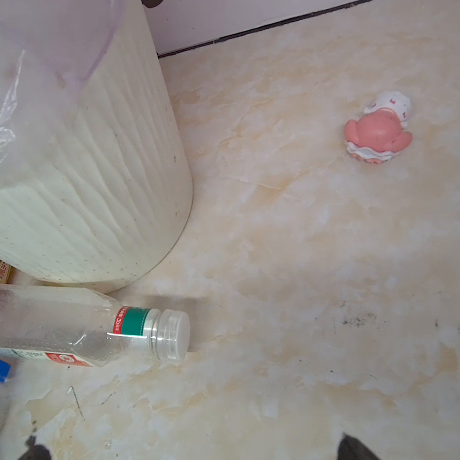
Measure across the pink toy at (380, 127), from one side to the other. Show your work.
Real size ≈ 5.5 cm
Opposite edges: (364, 108), (400, 150)
Size in the image = √((400 - 364)² + (150 - 108)²) = 55 px
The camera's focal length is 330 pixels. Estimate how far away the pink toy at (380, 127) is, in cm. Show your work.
Distance from the camera = focal length × real size / size in the image = 330 × 5.5 / 55 = 33.0 cm
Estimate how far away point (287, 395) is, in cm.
26.8
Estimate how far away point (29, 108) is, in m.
0.15
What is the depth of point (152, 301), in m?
0.34
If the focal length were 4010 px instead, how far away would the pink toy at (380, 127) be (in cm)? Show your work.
Distance from the camera = focal length × real size / size in the image = 4010 × 5.5 / 55 = 401.0 cm
